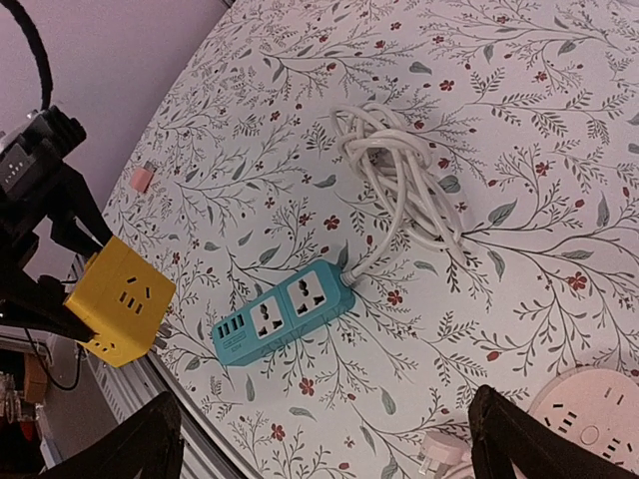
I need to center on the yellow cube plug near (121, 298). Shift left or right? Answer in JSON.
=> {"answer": "left"}
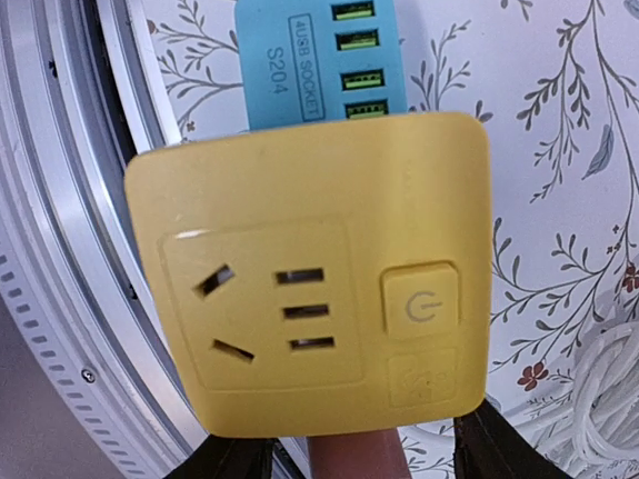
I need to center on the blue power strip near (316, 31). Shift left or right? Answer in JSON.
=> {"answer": "left"}
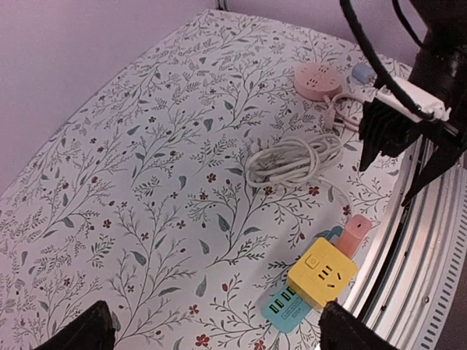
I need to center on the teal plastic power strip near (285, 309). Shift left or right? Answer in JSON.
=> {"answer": "right"}
